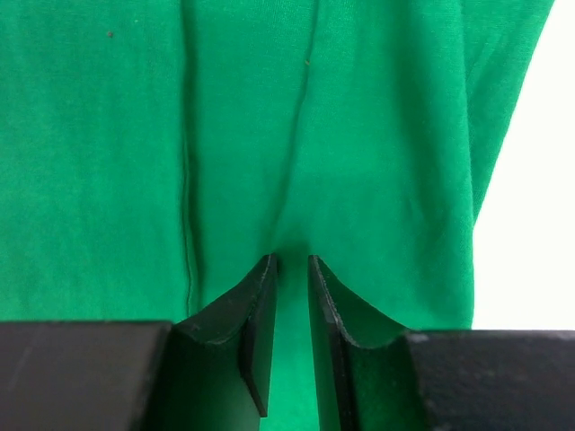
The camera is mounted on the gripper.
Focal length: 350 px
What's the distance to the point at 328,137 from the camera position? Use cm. About 13.3 centimetres
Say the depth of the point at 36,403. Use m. About 0.029 metres
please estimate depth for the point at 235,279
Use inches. About 6.3 inches
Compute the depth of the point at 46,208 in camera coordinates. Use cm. About 13.9 centimetres
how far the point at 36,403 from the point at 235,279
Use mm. About 130 millimetres
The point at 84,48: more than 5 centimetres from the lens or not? Yes
